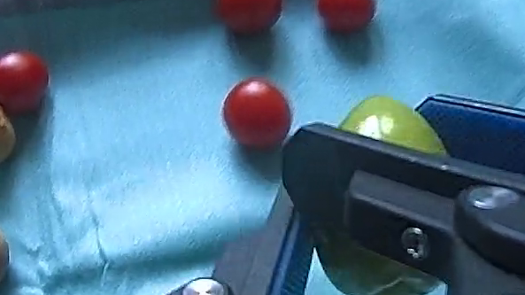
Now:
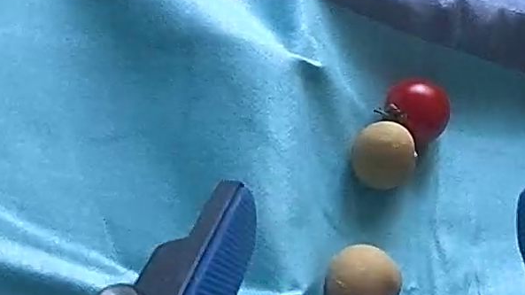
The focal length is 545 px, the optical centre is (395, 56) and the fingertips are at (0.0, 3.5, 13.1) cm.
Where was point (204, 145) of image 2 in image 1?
out of view
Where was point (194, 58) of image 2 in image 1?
out of view
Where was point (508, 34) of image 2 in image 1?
out of view
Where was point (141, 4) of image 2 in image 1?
out of view
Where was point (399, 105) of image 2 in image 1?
out of view
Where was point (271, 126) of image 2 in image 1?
out of view
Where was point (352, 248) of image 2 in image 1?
out of view
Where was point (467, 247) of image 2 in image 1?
[84, 193]
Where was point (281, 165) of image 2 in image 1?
out of view
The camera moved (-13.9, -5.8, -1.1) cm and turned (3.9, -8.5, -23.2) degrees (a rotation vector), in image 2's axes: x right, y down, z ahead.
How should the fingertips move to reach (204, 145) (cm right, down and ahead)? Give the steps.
In image 1: out of view, so can't triangulate
Depth by eye ≈ 17.5 cm
Right of the camera ≈ -6.5 cm
Down from the camera ≈ 3.0 cm
Offset = (right, down, depth) - fingertips = (-6.5, 3.0, 17.5) - (0.0, 3.5, 13.1) = (-6.5, -0.5, 4.4) cm
Between the fingers? no
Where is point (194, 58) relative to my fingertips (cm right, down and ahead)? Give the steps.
In image 1: out of view, so can't triangulate
Depth by eye ≈ 18.8 cm
Right of the camera ≈ -7.3 cm
Down from the camera ≈ 0.1 cm
Offset = (right, down, depth) - fingertips = (-7.3, 0.1, 18.8) - (0.0, 3.5, 13.1) = (-7.3, -3.4, 5.7) cm
Between the fingers? no
